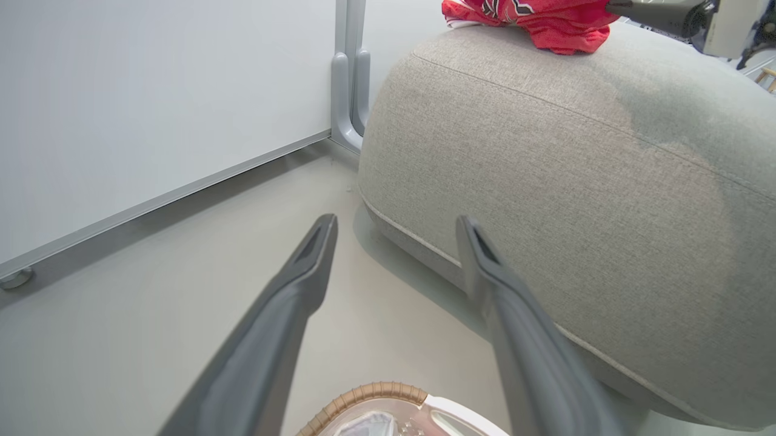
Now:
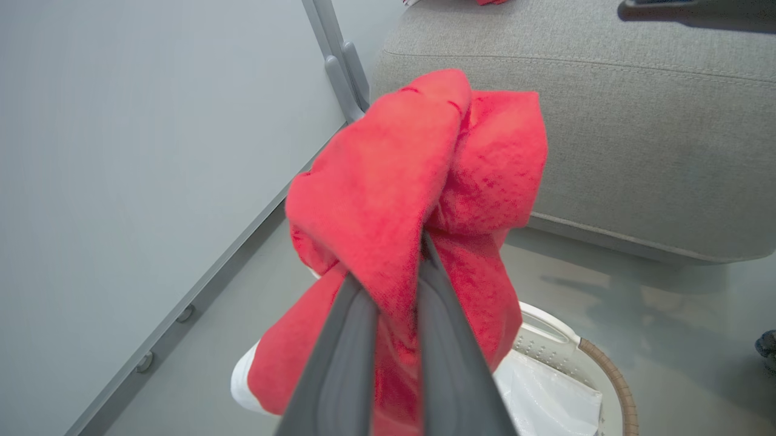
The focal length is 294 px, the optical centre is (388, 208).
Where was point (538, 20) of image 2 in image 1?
[601, 82]
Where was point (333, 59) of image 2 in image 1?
[344, 58]
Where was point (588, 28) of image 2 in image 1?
[657, 110]
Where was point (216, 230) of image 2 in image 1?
[110, 184]
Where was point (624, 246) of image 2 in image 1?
[606, 373]
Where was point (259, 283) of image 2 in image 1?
[140, 275]
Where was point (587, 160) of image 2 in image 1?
[613, 258]
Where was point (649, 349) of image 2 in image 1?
out of view
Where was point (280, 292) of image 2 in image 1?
[162, 297]
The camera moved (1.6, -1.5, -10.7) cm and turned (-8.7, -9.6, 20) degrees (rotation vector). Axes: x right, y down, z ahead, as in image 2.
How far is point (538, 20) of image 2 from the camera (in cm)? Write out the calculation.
In image 1: (601, 82)
Lens distortion: small
Corrected for the turn = (601, 82) rotated by (8.7, 9.6, -20) degrees = (633, -95)
Shift in y = -95 − 20 = -115 px
Pixels from centre = -95 − 208 = -303 px
Depth = (focal length × move down − pixels from centre × move ahead) / shift = (294 × (-1.5) − (-303) × (-10.7)) / (-115) = (-441 − 3242.1) / (-115) = -3683.1 / (-115) = 32.0 cm
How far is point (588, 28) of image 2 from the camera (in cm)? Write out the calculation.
In image 1: (657, 110)
Lens distortion: too large to triangulate
Depth ≈ 29.4 cm
